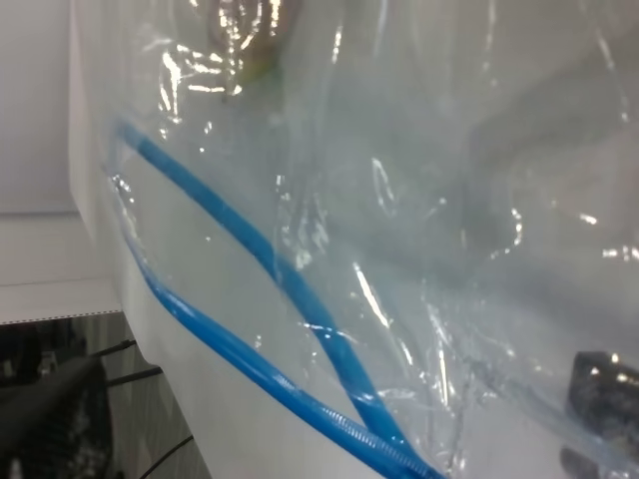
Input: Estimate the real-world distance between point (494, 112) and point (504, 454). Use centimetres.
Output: 9.6 cm
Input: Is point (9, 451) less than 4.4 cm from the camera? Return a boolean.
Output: false
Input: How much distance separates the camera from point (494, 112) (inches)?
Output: 6.7 in
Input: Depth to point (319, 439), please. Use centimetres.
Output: 26.5 cm
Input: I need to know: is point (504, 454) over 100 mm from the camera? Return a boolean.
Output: true
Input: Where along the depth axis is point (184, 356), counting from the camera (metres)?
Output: 0.421 m
